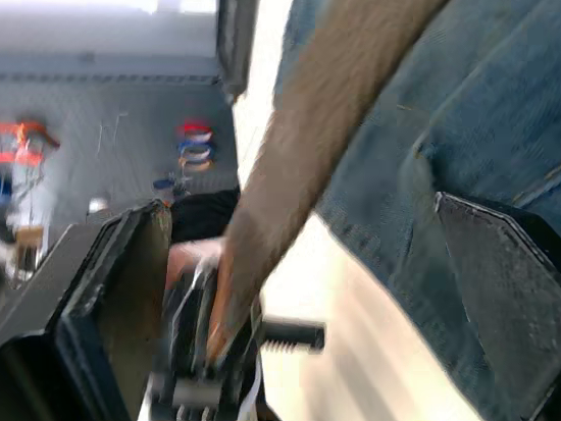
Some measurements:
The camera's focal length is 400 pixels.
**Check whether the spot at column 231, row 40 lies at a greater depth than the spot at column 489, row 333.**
Yes

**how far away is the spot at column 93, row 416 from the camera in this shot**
0.066 metres

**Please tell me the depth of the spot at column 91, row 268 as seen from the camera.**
0.064 metres

